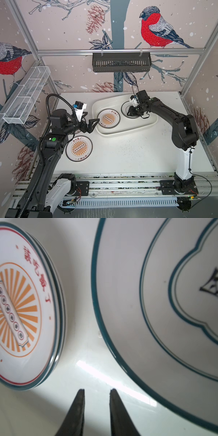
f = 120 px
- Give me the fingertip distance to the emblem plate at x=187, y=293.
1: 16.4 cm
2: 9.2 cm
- 2: 9.2 cm
